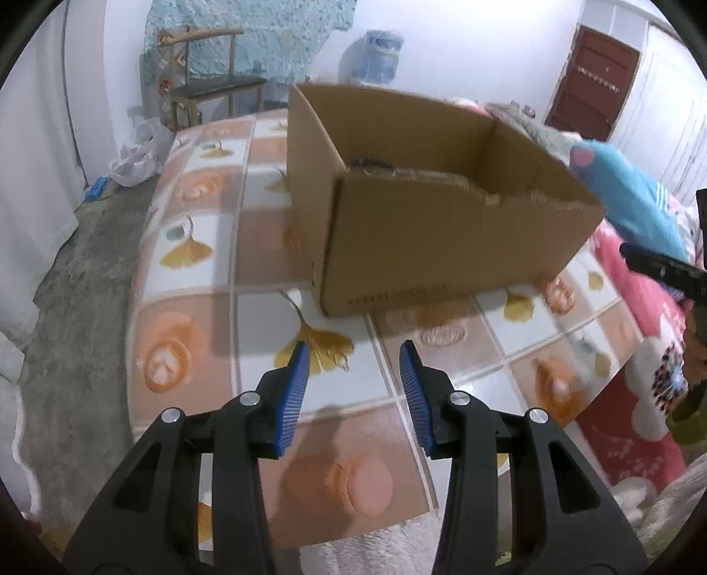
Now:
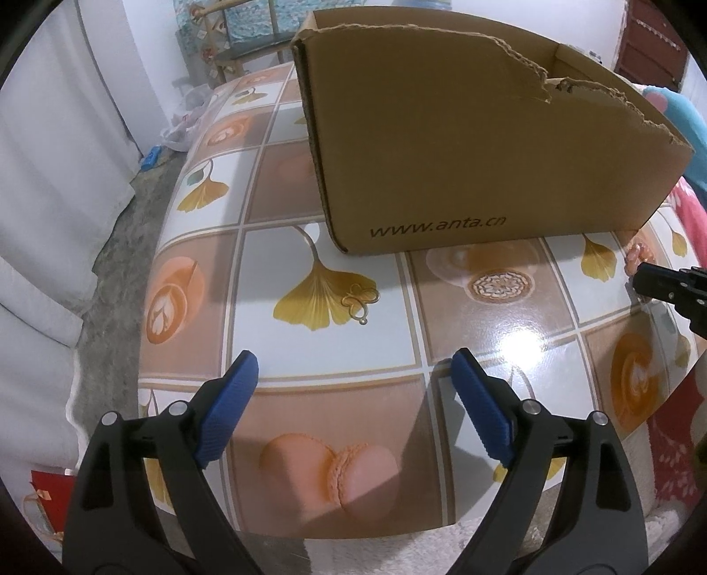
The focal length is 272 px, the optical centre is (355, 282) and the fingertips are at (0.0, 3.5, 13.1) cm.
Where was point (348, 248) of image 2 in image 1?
[329, 313]
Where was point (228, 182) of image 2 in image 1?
[211, 244]
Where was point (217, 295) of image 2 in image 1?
[220, 350]
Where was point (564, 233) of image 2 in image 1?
[491, 290]
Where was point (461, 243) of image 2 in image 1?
[412, 305]
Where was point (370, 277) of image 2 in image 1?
[347, 335]
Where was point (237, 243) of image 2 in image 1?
[231, 304]
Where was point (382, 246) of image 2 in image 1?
[353, 310]
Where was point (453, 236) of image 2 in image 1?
[406, 300]
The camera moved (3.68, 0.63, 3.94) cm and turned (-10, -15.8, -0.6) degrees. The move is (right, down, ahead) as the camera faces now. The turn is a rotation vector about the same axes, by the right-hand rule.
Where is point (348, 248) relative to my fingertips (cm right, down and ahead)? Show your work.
Match in image 1: (329, 313)
Lens distortion: small
Corrected for the turn = (329, 313) rotated by (10, 15.8, 0.6) degrees = (405, 265)
Disparity in x = 405 − 348 = 57 px
Pixels from centre = 405 − 355 = 50 px
Depth = (focal length × move right − pixels from centre × move ahead) ÷ disparity = (272 × 3.68 − 50 × 3.94) ÷ 57 = (1000.96 − 197) ÷ 57 = 803.96 ÷ 57 = 14.1 cm
Right of the camera = (x − centre x) × depth ÷ focal length = (348 − 355) × 14.1 ÷ 272 = -0.4 cm
Down from the camera = (y − centre y) × depth ÷ focal length = (248 − 282) × 14.1 ÷ 272 = -1.8 cm
From the fingertips = (right, down, depth) − fingertips = (-0.4, -1.8, 14.1) − (0.0, 3.5, 13.1) = (-0.4, -5.3, 1.0) cm
If I closed now, would that point be between the fingertips? no
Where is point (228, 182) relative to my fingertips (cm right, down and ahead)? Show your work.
Match in image 1: (211, 244)
Lens distortion: large, but it mostly cancels out here
Corrected for the turn = (211, 244) rotated by (10, 15.8, 0.6) degrees = (294, 199)
Disparity in x = 294 − 228 = 66 px
Pixels from centre = 294 − 355 = -61 px
Depth = (focal length × move right − pixels from centre × move ahead) ÷ disparity = (272 × 3.68 − (-61) × 3.94) ÷ 66 = (1000.96 − (-240.34)) ÷ 66 = 1241.3 ÷ 66 = 18.8 cm
Right of the camera ≈ -10.0 cm
Down from the camera ≈ -7.9 cm
From the fingertips = (right, down, depth) − fingertips = (-10.0, -7.9, 18.8) − (0.0, 3.5, 13.1) = (-10.0, -11.4, 5.7) cm
If I closed now, would that point be between the fingertips? no
